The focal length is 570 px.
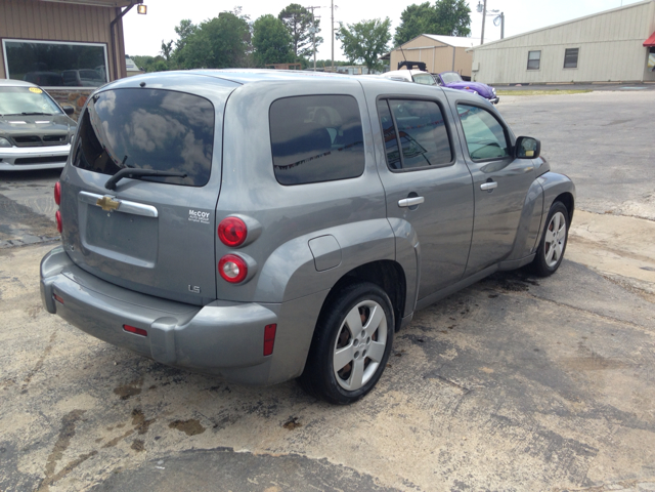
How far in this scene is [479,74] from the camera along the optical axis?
4594 cm

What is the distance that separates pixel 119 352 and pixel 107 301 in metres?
1.07

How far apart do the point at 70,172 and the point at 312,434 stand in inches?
80.7

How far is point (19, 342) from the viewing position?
3961 mm

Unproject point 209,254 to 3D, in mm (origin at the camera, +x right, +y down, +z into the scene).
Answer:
(-554, 41, 2688)

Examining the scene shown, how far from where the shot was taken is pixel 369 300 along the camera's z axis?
10.6ft

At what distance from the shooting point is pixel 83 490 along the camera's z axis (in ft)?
8.43

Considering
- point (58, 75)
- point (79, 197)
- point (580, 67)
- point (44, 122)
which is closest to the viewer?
point (79, 197)

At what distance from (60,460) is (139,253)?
3.48 ft

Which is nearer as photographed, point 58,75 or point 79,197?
point 79,197

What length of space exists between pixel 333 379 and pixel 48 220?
18.1ft

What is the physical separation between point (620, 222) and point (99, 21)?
1440 cm

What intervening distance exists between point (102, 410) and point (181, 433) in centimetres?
53

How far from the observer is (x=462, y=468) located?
9.08ft

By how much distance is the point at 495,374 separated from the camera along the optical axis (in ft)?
12.0

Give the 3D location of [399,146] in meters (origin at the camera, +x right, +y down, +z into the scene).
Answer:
(0.44, -0.61, 3.52)

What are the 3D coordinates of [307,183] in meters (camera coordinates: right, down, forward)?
(-0.10, -0.31, 2.90)

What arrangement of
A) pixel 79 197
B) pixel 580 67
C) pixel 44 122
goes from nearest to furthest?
pixel 79 197 → pixel 44 122 → pixel 580 67

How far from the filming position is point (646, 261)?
19.8 ft

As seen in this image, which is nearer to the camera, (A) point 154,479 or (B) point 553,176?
(A) point 154,479

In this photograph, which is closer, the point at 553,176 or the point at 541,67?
the point at 553,176

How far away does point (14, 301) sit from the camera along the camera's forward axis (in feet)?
15.3

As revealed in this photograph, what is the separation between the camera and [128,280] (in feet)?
9.81
